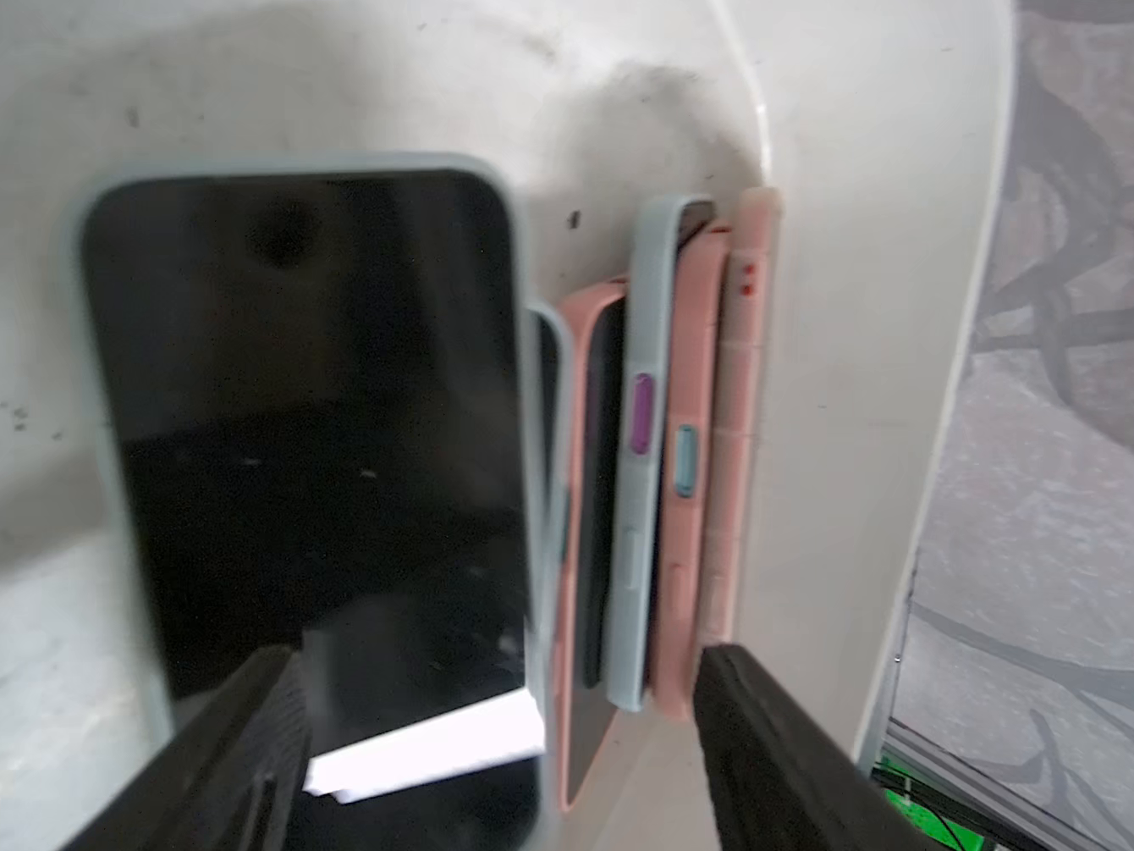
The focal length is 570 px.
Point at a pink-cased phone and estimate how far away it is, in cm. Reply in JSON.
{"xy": [696, 298], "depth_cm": 14.4}
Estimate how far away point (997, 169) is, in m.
0.171
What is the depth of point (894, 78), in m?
0.166
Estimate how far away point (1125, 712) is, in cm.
54.9
